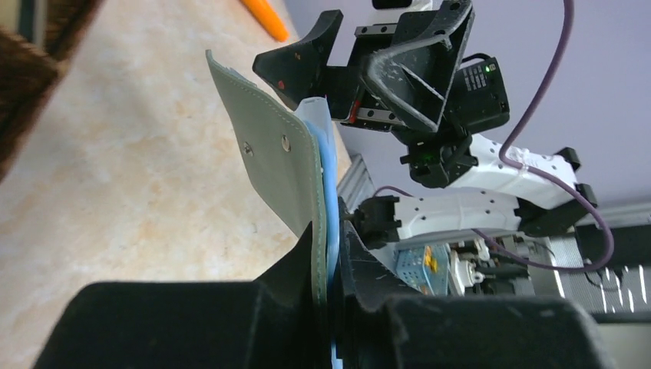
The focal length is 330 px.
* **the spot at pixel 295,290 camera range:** 75 mm
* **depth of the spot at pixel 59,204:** 280 mm
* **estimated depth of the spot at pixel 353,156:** 916 mm
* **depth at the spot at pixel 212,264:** 406 mm
